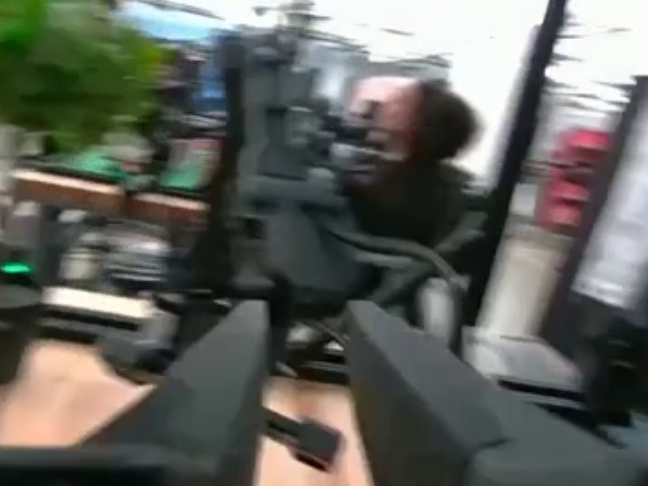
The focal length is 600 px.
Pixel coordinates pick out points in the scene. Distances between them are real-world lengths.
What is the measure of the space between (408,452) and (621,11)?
5023 millimetres

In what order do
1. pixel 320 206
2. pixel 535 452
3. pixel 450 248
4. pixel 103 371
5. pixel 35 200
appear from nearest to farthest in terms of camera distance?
pixel 535 452, pixel 320 206, pixel 103 371, pixel 450 248, pixel 35 200

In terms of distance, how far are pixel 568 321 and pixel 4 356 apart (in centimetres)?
352.5

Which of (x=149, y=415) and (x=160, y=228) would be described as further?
(x=160, y=228)

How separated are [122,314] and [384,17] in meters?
4.49

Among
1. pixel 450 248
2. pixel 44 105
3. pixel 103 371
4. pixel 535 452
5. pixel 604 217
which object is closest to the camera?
pixel 535 452

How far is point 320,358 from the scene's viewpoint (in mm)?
819

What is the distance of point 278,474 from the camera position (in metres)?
0.59

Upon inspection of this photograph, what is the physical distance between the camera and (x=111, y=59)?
0.54 m

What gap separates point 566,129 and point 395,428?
17.058ft

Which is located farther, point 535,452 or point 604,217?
point 604,217

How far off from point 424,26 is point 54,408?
4.75 meters

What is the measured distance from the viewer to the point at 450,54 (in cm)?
485.8

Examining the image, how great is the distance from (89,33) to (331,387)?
1.714 ft

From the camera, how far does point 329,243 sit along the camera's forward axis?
410mm

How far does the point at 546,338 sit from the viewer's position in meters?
3.83

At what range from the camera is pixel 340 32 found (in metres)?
4.81

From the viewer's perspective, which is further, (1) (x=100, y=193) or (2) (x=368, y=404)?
(1) (x=100, y=193)

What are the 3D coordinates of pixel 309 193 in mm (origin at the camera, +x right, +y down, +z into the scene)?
(-11, -35, 417)

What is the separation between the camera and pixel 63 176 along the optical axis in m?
1.73

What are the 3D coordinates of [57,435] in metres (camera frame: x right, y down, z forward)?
(-0.259, 0.187, 0.556)

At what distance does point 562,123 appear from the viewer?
484.7 cm

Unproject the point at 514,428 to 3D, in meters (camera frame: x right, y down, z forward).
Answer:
(0.020, 0.019, 0.065)
